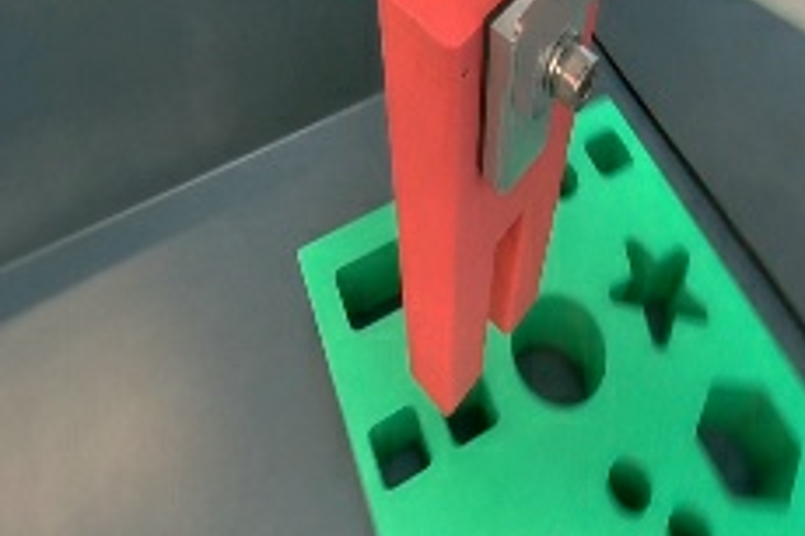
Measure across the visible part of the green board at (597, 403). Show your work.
Physical size: about 22.7 cm
Edge pixels: (373, 513), (760, 325)
Apparent size = sqrt((760 - 373)^2 + (513 - 325)^2) = 430 px
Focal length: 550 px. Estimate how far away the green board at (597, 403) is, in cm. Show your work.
Depth = focal length * physical size / apparent size = 550 * 22.7 / 430 = 29.0 cm
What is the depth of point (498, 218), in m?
0.169
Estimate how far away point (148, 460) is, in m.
0.325
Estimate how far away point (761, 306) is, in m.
0.365
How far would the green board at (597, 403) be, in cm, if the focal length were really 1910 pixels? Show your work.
Depth = focal length * physical size / apparent size = 1910 * 22.7 / 430 = 100.8 cm
